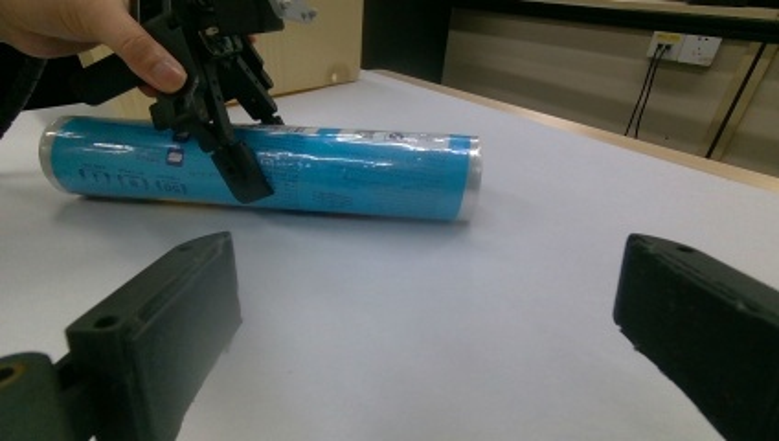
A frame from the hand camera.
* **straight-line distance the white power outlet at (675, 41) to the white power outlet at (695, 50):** 61 millimetres
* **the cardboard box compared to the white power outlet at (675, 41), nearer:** the cardboard box
